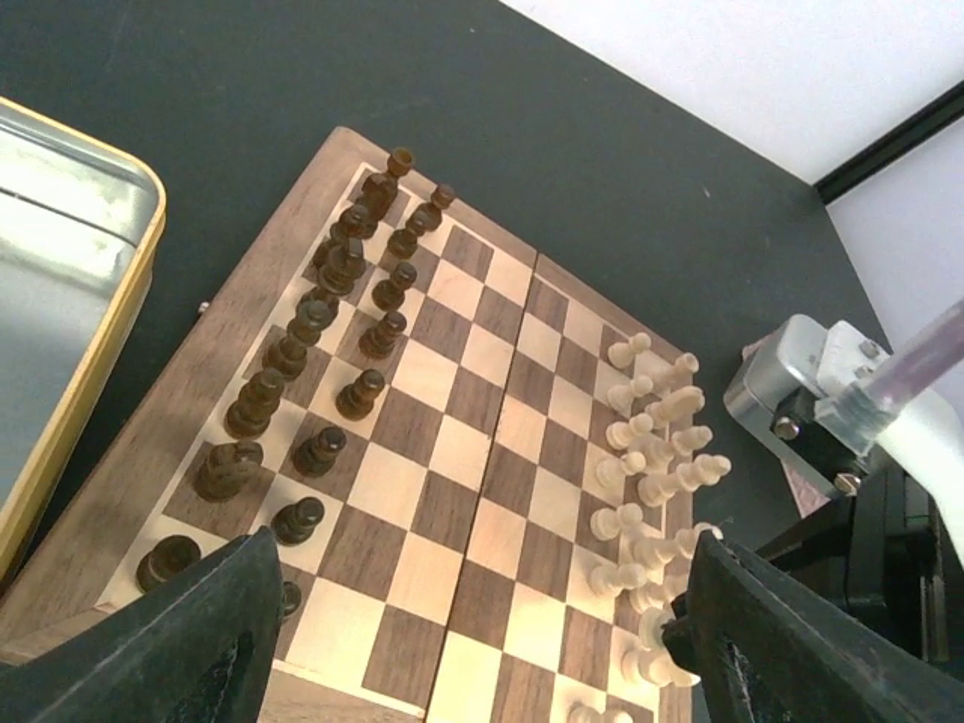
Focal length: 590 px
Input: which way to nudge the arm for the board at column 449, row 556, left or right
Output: Left.
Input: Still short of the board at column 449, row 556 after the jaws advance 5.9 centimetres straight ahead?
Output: Yes.
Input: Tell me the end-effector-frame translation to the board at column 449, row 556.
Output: Left 1.7 centimetres, down 11.4 centimetres, forward 12.3 centimetres.
